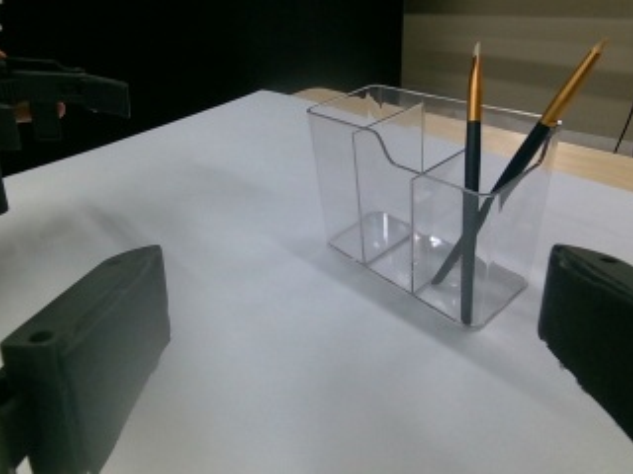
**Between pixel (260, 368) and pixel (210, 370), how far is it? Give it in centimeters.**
About 2.7 cm

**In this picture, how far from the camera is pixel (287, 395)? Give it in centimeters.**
About 21.3 cm

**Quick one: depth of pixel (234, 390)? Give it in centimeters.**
About 22.0 cm

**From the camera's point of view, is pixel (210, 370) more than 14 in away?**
No

